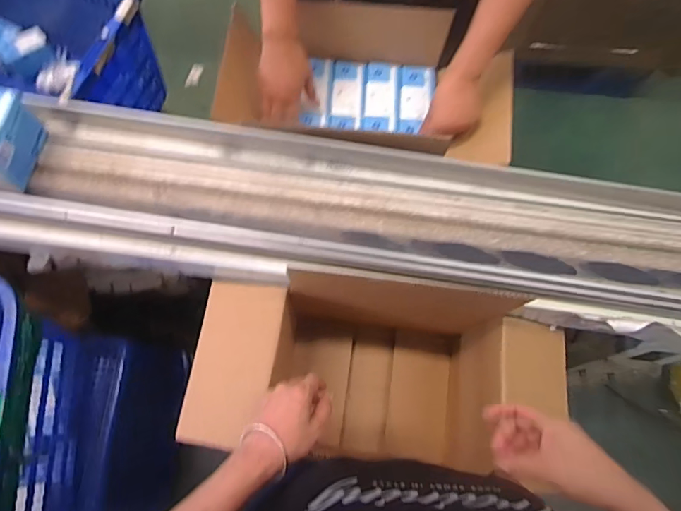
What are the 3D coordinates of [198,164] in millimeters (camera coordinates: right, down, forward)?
(-217, -138, 679)

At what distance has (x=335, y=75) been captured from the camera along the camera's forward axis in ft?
2.780

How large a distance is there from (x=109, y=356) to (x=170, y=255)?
577mm

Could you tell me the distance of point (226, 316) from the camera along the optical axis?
0.689 meters

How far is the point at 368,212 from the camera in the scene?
0.676 metres

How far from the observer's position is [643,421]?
4.886 feet

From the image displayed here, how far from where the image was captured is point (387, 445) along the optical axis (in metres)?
0.871

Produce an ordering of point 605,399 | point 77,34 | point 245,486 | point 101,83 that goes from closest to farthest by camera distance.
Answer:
1. point 245,486
2. point 101,83
3. point 77,34
4. point 605,399

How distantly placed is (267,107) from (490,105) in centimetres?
37.7

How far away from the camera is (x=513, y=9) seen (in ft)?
2.253

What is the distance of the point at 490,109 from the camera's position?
77.5cm

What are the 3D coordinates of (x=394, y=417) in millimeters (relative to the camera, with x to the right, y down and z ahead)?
(103, 316, 886)

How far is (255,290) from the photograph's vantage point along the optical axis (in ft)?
2.271

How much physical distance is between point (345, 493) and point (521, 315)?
1.556 feet

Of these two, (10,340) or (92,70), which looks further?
(92,70)

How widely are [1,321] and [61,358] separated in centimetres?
21.2

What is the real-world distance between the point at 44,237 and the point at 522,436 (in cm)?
69.5

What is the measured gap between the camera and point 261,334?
680 millimetres

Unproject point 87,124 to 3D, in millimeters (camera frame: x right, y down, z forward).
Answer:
(-396, -204, 686)

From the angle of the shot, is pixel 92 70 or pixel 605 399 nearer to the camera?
pixel 92 70

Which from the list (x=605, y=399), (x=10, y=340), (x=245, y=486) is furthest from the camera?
(x=605, y=399)

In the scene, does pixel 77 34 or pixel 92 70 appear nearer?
pixel 92 70

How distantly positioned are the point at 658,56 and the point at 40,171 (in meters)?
1.918
